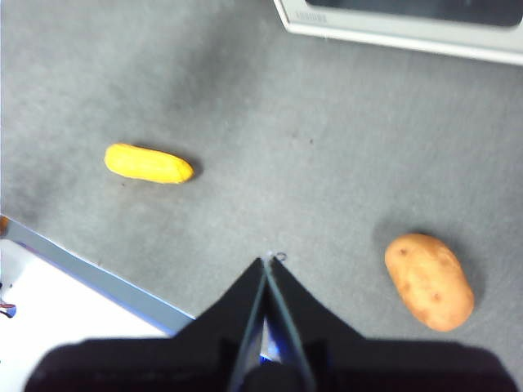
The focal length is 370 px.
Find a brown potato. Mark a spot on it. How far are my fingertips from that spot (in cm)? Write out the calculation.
Where the fingertips would meet: at (267, 265), depth ≈ 13.4 cm
Brown potato: at (426, 271), depth ≈ 33.1 cm
Ahead = object depth − fingertip depth = 33.1 − 13.4 = 19.7 cm
Right of the fingertips ≈ 14.2 cm
Down from the fingertips ≈ 4.3 cm
Total distance = √(ahead² + right² + down²) = √(19.7² + 14.2² + 4.3²) = 24.7 cm
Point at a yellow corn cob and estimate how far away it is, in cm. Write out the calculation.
Pixel: (129, 161)
Edge pixels: (105, 156), (192, 174)
Span in the image = √((192 − 105)² + (174 − 156)²) = 89 px
Actual span ≈ 12.5 cm
Depth = focal length × actual span / span in the image = 370 × 12.5 / 89 = 52.0 cm
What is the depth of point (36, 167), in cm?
59.2
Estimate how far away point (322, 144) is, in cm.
45.4
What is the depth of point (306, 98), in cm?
47.8
